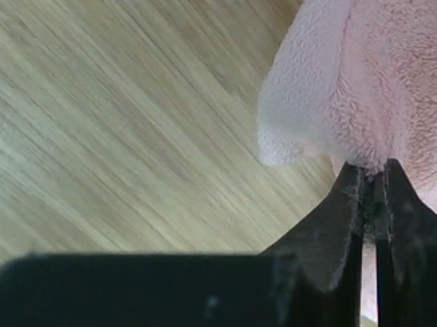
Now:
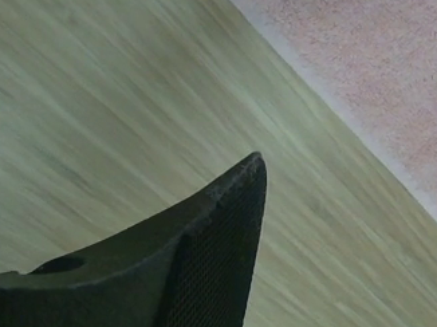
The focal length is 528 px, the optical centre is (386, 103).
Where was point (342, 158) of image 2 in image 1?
hidden
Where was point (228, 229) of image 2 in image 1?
on the gripper
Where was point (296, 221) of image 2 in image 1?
out of view
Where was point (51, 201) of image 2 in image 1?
out of view
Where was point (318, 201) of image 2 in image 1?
out of view
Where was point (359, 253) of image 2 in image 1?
out of view
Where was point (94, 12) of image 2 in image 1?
out of view
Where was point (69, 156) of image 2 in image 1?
out of view
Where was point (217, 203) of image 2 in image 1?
on the gripper
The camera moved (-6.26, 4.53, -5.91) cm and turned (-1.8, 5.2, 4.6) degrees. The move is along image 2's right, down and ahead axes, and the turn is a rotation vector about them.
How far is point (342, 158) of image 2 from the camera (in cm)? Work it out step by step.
Match in image 1: hidden, so can't triangulate
Depth: about 26.3 cm
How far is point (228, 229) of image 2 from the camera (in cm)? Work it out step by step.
Match in image 1: it moves with the camera, so can't triangulate
Depth: about 11.0 cm
